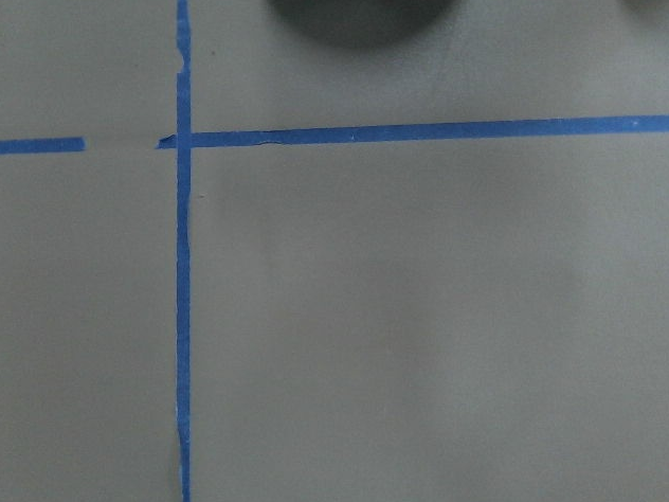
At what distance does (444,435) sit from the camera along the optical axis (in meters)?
0.310

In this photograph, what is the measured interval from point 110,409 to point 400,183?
0.818 ft

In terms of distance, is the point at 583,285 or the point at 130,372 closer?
the point at 583,285

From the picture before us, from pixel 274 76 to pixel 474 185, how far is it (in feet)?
0.483

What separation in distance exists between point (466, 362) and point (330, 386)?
88mm

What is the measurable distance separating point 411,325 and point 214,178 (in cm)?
16.1

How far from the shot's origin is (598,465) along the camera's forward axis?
0.977 feet

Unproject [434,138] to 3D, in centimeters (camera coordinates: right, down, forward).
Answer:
(6.3, -7.1, 30.8)

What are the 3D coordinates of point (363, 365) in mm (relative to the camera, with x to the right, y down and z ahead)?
(19, 74, 316)

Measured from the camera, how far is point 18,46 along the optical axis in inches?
13.52

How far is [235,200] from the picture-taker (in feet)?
1.066

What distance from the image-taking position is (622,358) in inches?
11.64

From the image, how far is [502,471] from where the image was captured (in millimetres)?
305

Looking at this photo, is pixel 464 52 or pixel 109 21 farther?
pixel 109 21

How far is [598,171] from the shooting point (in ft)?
0.972

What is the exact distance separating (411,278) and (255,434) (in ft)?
0.479

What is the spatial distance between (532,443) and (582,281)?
4.12 inches

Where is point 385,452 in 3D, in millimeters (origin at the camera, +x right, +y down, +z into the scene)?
(33, 129, 314)

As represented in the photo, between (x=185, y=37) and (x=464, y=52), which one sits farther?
(x=185, y=37)

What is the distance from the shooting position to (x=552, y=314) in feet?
0.987

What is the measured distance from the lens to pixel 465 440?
30.8 centimetres
